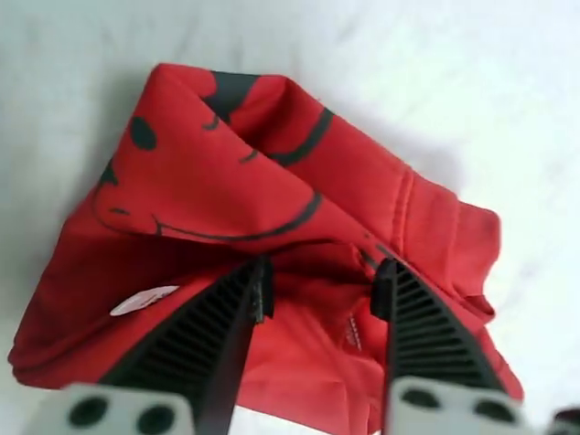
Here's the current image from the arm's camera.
Compute the depth of the red shirt located at (x=233, y=227) in camera coordinates. Give it in centimeters. A rough figure will do.
14 cm.
Where along the depth axis is the spot at (x=437, y=18), counting from the camera? Give it in centimeters. A rough figure will do.
15 cm.
Which sits in front relative to the camera, the spot at (x=547, y=233) or the spot at (x=270, y=229)?
The spot at (x=270, y=229).
